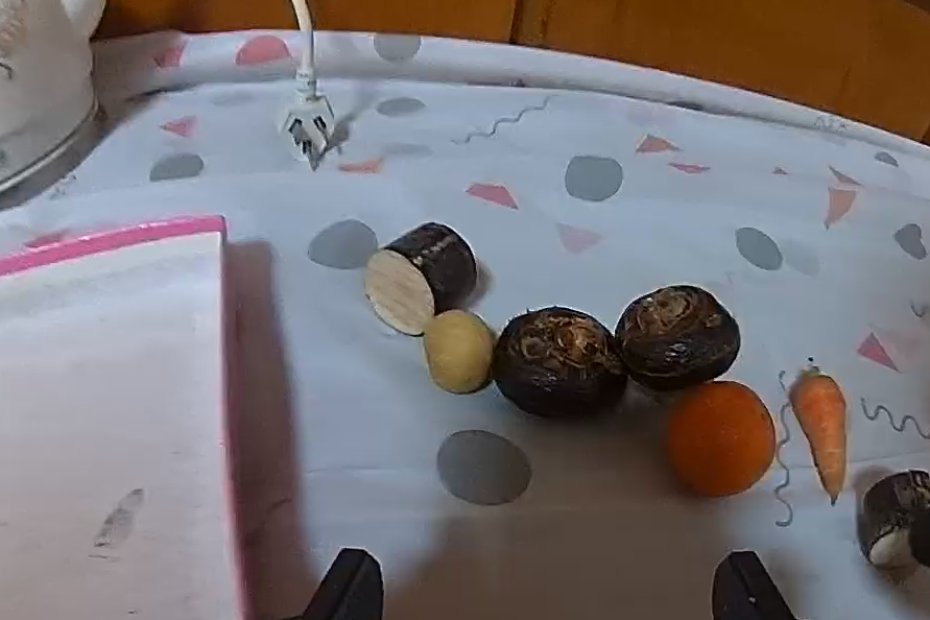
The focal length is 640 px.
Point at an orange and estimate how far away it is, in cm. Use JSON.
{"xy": [721, 442], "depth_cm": 20.2}
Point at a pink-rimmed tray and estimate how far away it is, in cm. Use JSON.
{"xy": [15, 489], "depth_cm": 15.9}
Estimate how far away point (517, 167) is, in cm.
32.2
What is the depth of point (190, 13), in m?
0.34
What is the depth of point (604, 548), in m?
0.20
